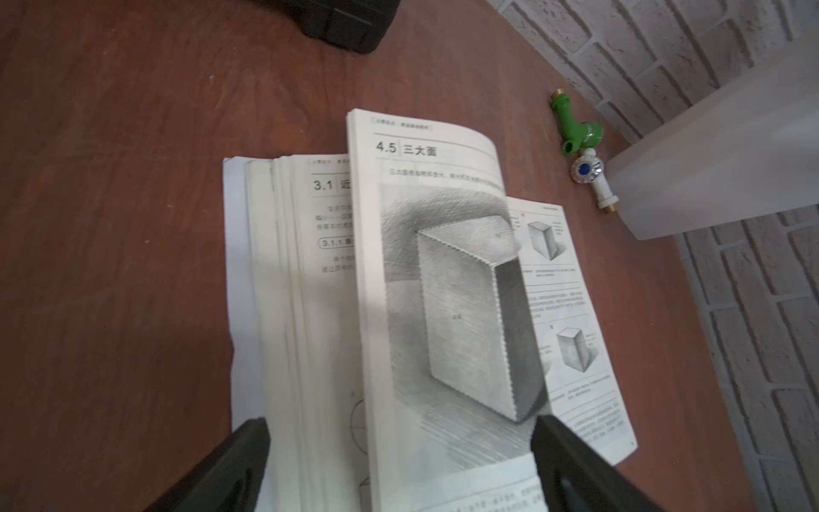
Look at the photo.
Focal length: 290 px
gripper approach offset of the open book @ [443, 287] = 0.062 m
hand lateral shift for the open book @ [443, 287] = Right 0.020 m
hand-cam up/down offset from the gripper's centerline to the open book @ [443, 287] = Up 0.010 m
